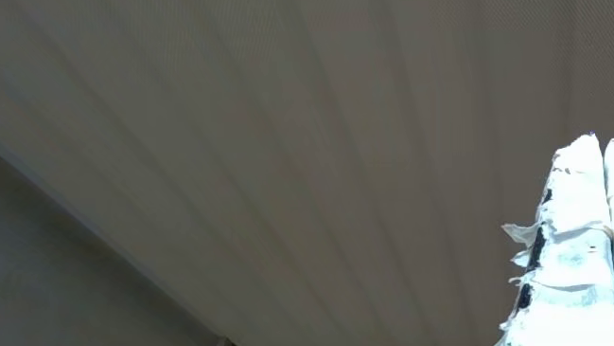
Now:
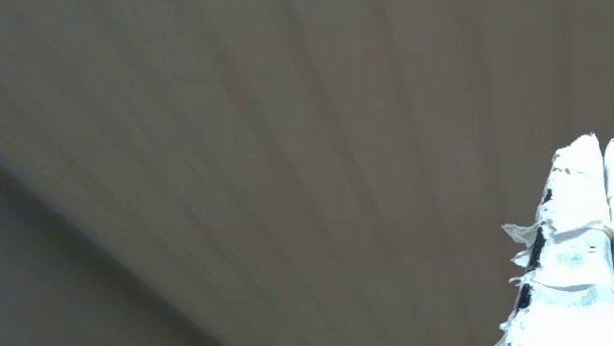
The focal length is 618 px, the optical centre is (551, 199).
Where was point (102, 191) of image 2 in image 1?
[36, 118]
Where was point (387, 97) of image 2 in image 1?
out of view
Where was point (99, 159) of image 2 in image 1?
[26, 74]
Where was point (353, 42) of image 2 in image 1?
out of view
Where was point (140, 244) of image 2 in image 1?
[88, 188]
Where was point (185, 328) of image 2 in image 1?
[153, 297]
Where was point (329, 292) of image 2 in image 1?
[306, 249]
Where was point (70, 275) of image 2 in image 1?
[12, 227]
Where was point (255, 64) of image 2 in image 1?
out of view
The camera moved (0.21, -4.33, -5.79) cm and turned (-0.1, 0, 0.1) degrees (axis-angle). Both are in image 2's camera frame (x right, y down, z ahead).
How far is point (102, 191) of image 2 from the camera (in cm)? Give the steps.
Match in image 1: (36, 118)
Lens distortion: too large to triangulate
Estimated depth ≈ 42.7 cm
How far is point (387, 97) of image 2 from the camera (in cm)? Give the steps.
Match in image 1: out of view, so can't triangulate
Estimated depth ≈ 34.2 cm
